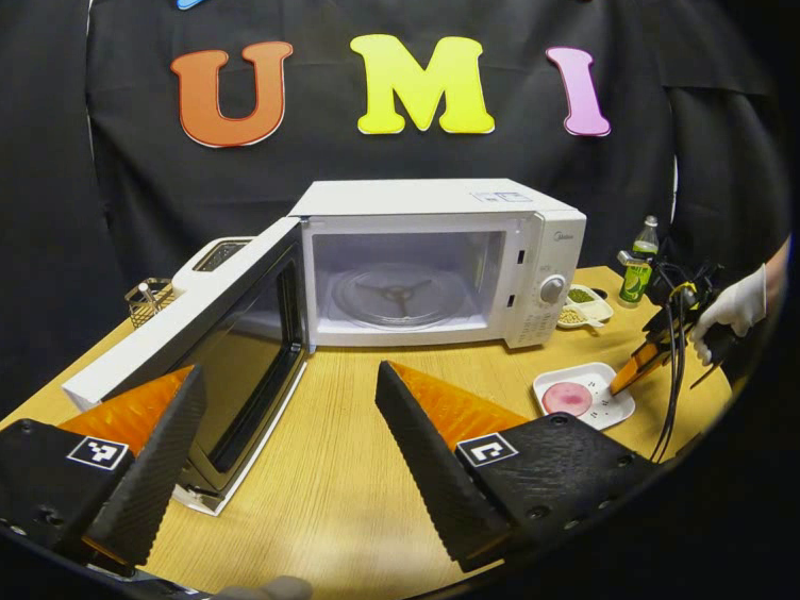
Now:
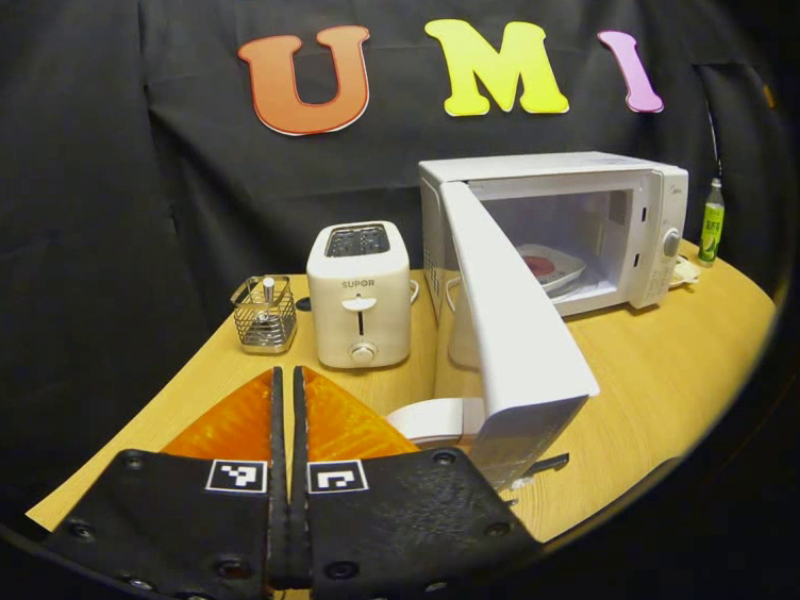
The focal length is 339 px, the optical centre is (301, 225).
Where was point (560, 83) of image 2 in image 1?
[488, 102]
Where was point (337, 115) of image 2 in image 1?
[253, 129]
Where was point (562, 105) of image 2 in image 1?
[486, 126]
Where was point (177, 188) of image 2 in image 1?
[110, 190]
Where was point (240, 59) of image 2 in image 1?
[172, 72]
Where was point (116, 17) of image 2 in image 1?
[67, 30]
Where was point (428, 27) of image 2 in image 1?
[354, 42]
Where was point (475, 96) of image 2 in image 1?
[390, 114]
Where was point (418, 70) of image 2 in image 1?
[337, 87]
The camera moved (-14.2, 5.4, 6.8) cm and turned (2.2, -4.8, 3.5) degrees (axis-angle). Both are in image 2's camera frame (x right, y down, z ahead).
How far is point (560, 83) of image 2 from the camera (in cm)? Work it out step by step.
Same point in image 1: (488, 102)
Lens distortion: too large to triangulate
Depth by eye ≈ 59.9 cm
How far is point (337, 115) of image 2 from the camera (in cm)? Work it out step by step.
Same point in image 1: (253, 129)
Lens distortion: too large to triangulate
Depth by eye ≈ 70.8 cm
